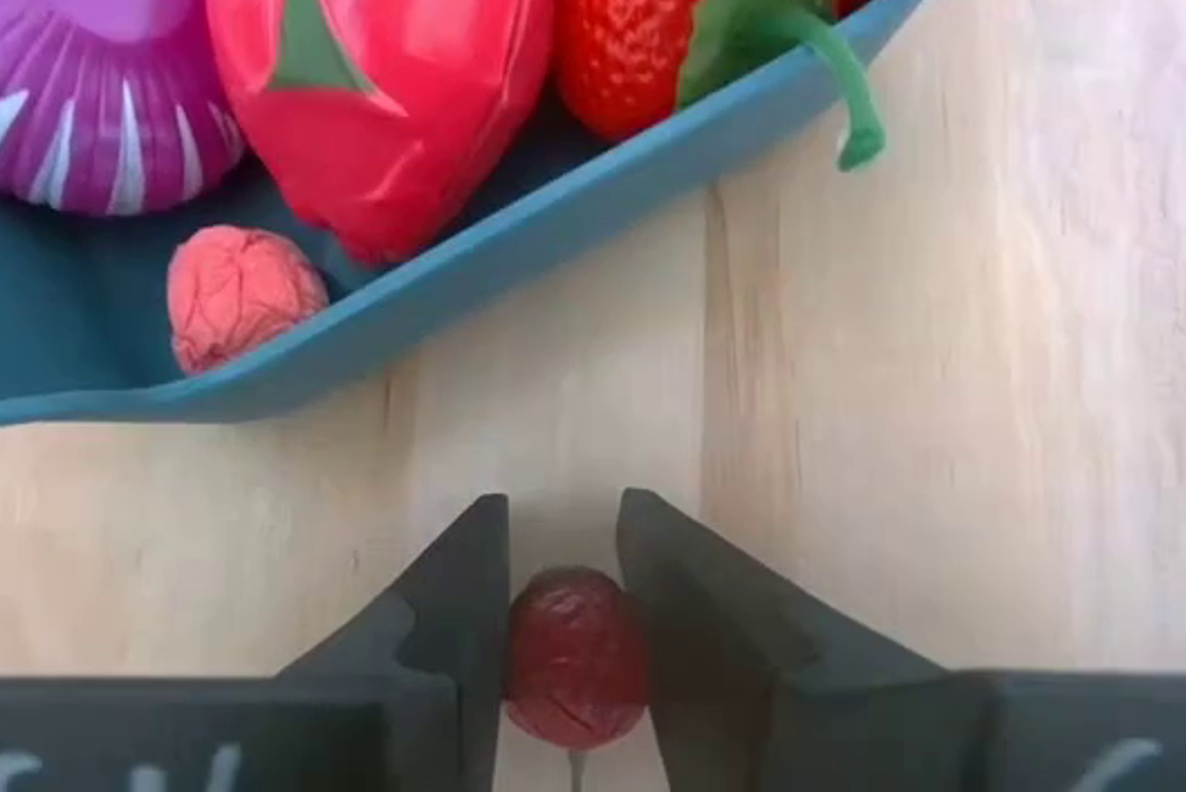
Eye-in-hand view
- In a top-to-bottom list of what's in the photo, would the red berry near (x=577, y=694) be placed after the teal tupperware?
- yes
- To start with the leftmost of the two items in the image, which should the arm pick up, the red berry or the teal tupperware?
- the teal tupperware
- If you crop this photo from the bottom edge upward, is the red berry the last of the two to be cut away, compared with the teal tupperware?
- no
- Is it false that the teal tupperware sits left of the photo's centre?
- no
